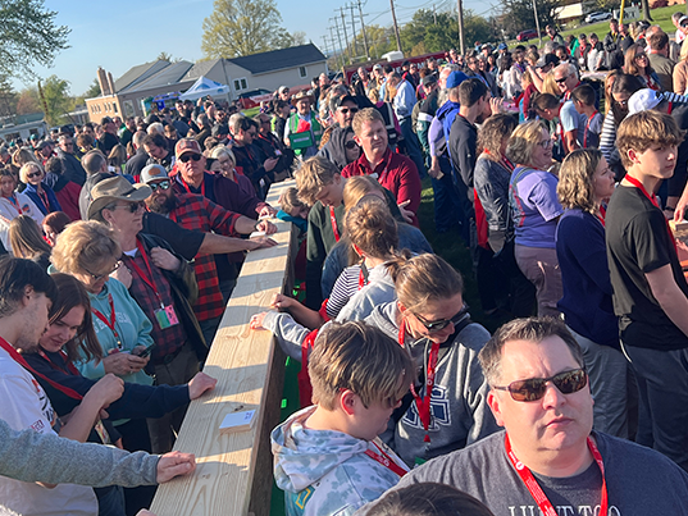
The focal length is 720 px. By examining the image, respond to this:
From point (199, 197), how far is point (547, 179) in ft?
9.39

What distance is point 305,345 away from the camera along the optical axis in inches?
138

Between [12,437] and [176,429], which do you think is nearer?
[12,437]

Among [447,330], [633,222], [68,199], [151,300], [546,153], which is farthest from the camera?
[68,199]

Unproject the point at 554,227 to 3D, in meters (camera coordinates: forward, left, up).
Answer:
(4.97, -1.43, 0.21)

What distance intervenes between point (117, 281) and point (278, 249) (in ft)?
6.80

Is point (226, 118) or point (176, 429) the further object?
point (226, 118)

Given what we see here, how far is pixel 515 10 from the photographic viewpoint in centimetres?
6187

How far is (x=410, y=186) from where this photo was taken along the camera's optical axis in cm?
610

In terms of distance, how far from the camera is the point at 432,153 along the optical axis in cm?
931

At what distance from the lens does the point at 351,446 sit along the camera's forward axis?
2190 millimetres

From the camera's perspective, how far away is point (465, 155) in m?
7.33

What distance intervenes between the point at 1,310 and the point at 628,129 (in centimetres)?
291

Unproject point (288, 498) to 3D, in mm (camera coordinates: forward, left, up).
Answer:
(2336, 179, -779)

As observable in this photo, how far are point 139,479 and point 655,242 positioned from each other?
8.03 feet

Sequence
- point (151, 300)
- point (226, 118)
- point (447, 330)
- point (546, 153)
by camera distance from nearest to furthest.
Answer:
point (447, 330), point (151, 300), point (546, 153), point (226, 118)

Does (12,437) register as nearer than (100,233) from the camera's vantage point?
Yes

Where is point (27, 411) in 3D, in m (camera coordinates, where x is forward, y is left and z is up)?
(2.76, 1.22, -0.59)

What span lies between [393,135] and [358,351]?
8.37 meters

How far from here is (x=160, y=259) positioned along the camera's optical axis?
15.2 feet

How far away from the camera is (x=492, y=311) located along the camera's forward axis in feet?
22.4

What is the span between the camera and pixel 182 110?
20.8m

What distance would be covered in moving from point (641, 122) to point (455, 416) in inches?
68.4
